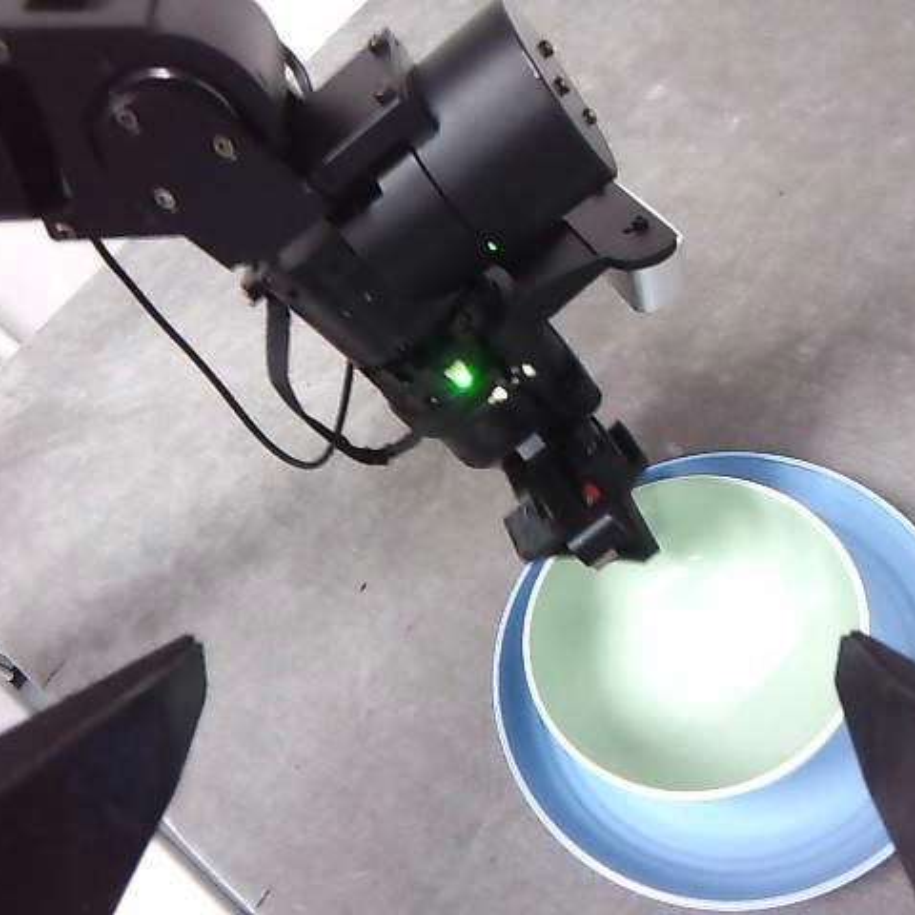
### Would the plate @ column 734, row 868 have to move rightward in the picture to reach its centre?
no

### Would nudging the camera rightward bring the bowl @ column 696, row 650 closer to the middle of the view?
yes

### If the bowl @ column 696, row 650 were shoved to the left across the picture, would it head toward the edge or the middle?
the middle

